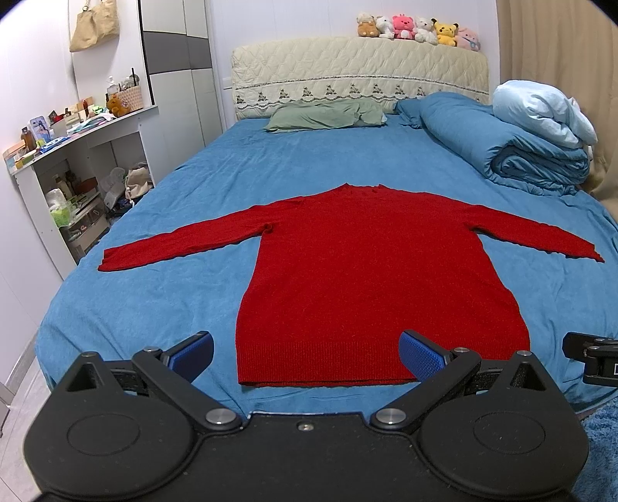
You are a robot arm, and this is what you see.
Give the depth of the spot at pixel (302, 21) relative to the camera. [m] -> 1.409 meters
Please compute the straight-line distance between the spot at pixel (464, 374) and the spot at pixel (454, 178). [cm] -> 85.6 centimeters
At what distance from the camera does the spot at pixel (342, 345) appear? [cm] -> 35.3 centimeters
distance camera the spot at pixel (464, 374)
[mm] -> 76 millimeters
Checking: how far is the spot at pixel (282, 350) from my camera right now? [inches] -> 14.0 inches
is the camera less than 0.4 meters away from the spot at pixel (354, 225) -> no
